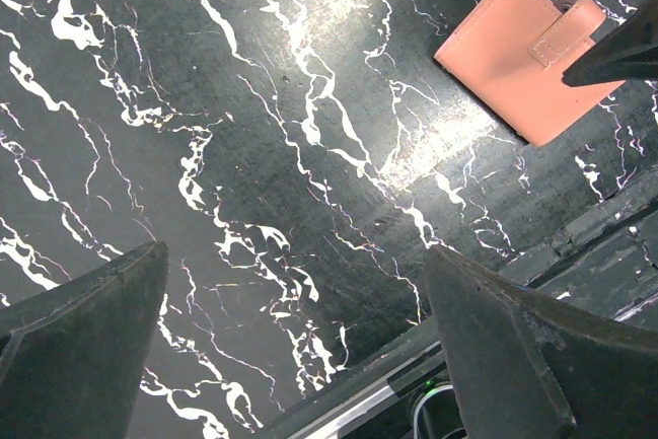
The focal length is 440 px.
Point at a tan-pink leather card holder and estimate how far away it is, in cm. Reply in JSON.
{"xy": [518, 41], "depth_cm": 29.1}
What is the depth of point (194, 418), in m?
0.40
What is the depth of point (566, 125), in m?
0.31
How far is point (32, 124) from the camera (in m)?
0.34
